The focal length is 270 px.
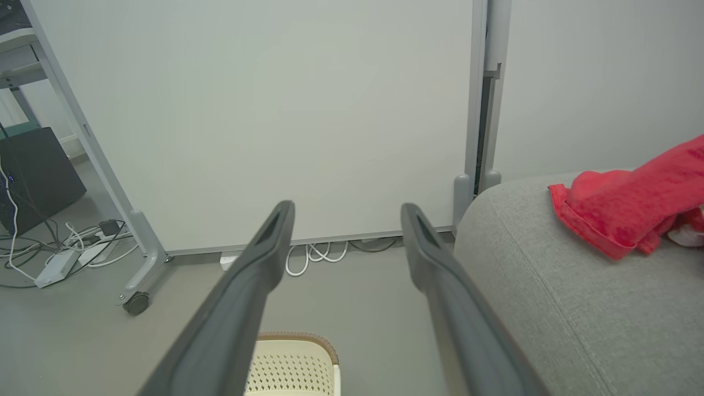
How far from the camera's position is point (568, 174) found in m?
0.419

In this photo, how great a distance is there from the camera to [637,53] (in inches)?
21.34

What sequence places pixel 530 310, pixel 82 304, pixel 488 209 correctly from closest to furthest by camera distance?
pixel 530 310 < pixel 488 209 < pixel 82 304

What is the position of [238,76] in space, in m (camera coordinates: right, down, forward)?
(-0.252, -0.268, 0.599)

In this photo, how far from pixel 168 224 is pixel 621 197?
989 mm

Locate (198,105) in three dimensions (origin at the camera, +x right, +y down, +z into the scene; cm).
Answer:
(-36.1, -21.6, 63.3)

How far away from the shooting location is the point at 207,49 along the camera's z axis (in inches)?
22.62

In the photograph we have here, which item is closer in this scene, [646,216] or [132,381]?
[646,216]

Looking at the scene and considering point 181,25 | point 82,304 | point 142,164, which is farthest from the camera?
point 82,304

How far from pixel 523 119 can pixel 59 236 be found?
1895 millimetres

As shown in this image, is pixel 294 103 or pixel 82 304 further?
pixel 82 304

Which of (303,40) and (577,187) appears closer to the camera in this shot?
(577,187)

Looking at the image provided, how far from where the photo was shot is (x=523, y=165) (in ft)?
2.236

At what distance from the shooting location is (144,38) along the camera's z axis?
56.7 cm

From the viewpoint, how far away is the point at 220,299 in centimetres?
6.5

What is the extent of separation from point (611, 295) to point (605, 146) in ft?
2.063

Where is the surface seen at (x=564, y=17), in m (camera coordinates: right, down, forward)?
(0.435, -0.363, 0.521)

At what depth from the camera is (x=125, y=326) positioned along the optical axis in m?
0.706

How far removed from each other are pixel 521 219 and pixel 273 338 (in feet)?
1.388

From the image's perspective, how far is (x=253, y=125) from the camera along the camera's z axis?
2.140 feet

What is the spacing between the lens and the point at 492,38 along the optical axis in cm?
54.9

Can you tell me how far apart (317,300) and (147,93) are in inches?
25.87

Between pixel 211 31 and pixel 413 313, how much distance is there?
0.769 metres
